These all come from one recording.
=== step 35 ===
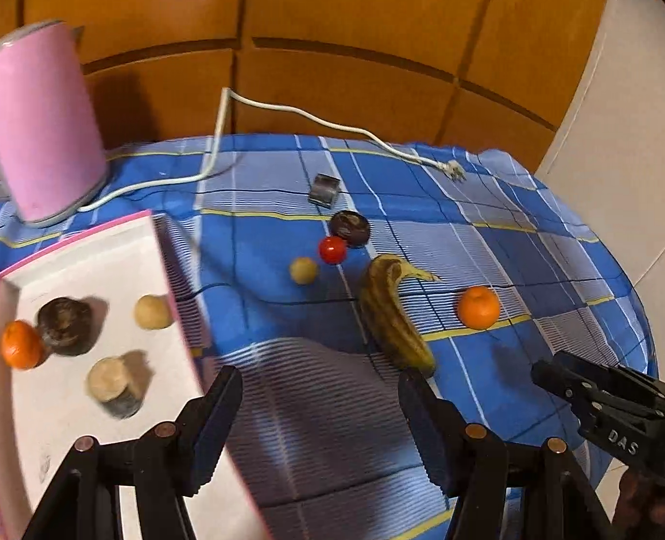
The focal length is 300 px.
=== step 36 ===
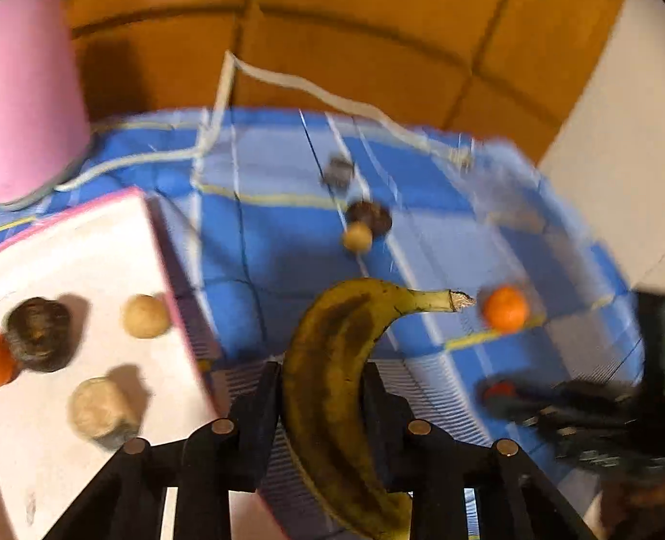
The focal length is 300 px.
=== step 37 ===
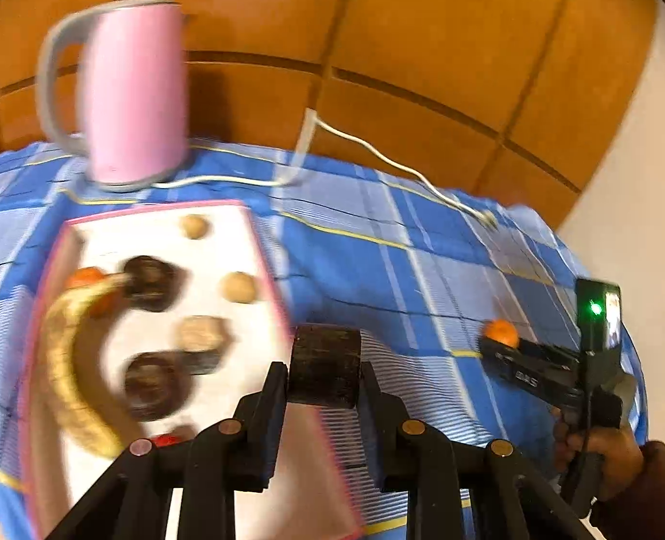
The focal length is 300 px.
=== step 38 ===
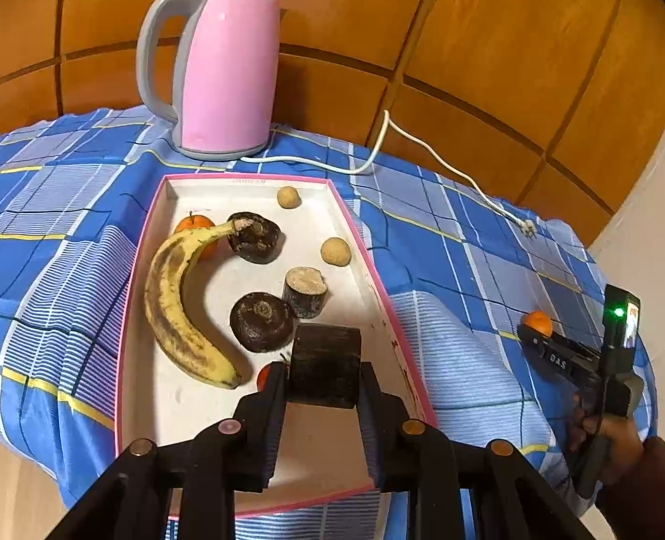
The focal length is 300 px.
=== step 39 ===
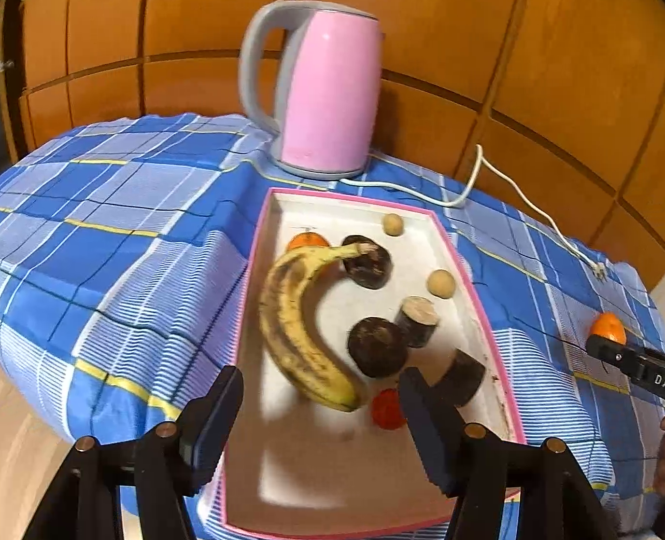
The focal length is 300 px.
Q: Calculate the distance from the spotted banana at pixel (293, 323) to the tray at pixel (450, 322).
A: 5.8 inches.
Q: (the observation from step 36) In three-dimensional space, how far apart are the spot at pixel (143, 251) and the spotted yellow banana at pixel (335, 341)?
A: 6.2 inches.
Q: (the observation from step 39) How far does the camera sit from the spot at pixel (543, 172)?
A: 18.4 inches.
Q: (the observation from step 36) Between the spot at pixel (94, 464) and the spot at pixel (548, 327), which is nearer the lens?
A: The spot at pixel (94, 464).
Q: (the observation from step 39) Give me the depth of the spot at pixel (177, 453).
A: 2.4 inches.
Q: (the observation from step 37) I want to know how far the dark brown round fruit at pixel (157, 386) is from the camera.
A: 5.6 inches.
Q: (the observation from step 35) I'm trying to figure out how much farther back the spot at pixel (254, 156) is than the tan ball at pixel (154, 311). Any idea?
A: 8.1 inches.
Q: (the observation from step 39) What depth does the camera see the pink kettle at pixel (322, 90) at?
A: 12.4 inches.
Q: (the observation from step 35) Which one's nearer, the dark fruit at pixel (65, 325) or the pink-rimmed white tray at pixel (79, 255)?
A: The dark fruit.
